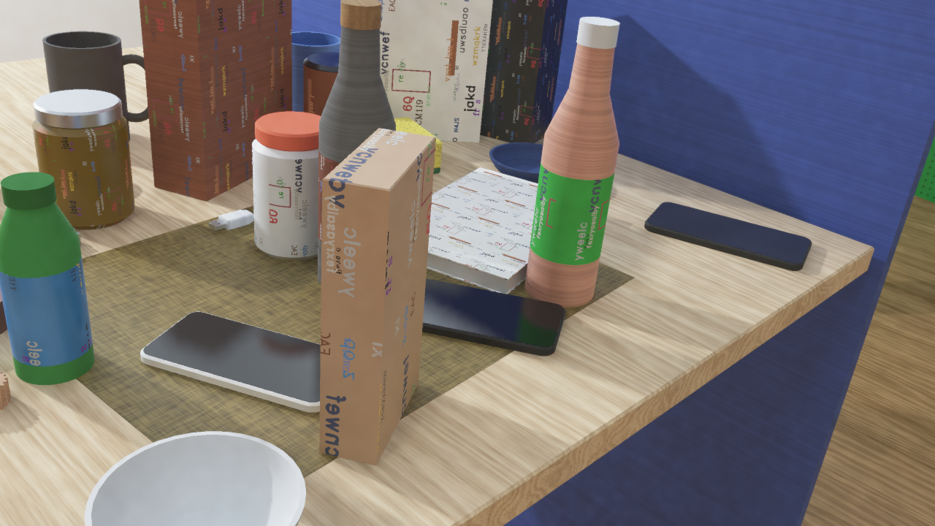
how much farther the phone near (491, 318) is than the box near (372, 290) (millimeters) ... 210
pixel (695, 142) camera depth (millimeters) ... 1043
closer one (pixel (447, 399), pixel (453, 125)) ... pixel (447, 399)
pixel (370, 4) depth estimate (millimeters) ... 643
depth to pixel (764, 387) (millimeters) ... 1068
